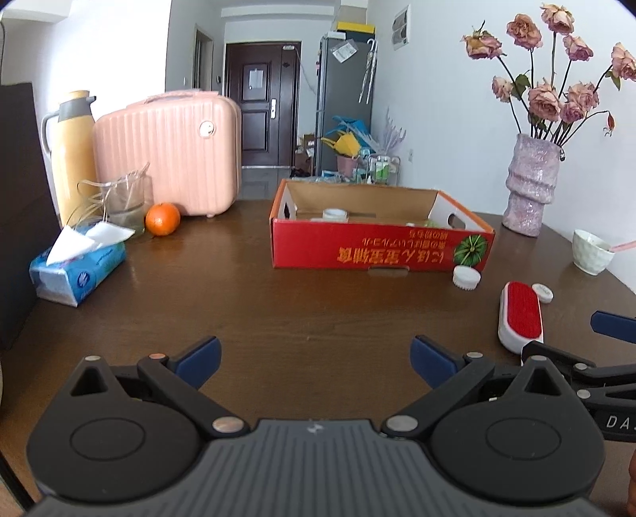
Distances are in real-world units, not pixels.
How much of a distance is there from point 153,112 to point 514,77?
3.789 feet

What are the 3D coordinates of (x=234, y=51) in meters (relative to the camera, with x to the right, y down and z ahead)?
(-1.271, -3.277, 3.594)

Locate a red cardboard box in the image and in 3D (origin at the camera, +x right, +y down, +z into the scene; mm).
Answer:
[381,247], at (84, -23, 385)

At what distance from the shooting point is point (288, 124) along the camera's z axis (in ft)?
14.029

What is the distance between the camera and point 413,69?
164.8cm

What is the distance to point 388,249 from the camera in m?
0.387

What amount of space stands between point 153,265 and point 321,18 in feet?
15.717

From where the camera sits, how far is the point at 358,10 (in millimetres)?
2580

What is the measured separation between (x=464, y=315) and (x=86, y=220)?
2.290ft

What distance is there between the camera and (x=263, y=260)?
41.5cm

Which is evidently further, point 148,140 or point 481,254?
point 148,140

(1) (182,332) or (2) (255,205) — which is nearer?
(1) (182,332)

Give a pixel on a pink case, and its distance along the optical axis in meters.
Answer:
[171, 150], 0.464 meters

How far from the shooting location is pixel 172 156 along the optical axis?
471 mm

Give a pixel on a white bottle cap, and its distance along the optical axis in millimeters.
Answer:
(466,275), 375 millimeters

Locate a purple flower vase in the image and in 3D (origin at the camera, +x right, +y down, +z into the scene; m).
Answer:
(530, 183), at (0.488, -0.187, 0.533)

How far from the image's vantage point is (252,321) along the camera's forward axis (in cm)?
30.2

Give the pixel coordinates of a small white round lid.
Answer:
[543,293]

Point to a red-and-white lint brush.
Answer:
[521, 314]

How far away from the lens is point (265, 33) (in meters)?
3.474

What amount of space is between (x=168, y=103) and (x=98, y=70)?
2.774 metres

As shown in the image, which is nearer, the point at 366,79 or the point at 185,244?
the point at 185,244

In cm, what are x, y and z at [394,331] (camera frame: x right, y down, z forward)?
(8.1, 6.9, 29.8)
